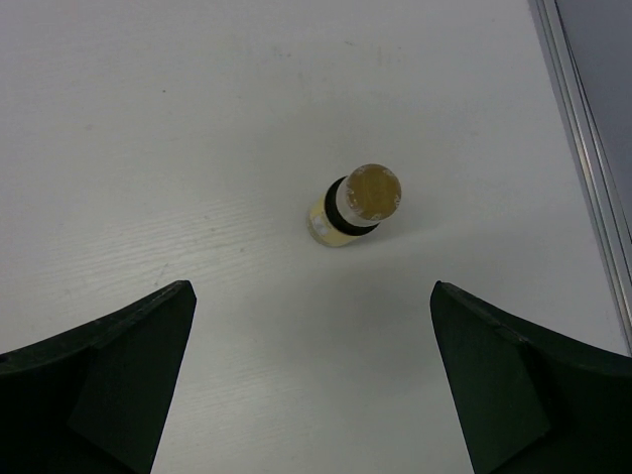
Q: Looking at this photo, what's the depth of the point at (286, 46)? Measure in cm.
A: The point at (286, 46) sits about 34.3 centimeters away.
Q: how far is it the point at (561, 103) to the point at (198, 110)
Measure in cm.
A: About 34.4 centimeters, straight-line.
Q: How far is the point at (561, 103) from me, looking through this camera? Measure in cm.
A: Estimated at 38.5 centimeters.
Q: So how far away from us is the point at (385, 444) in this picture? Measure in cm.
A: Looks like 33.0 centimeters.
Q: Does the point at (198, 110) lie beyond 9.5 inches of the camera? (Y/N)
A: Y
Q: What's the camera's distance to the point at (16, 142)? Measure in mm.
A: 316 millimeters, roughly.
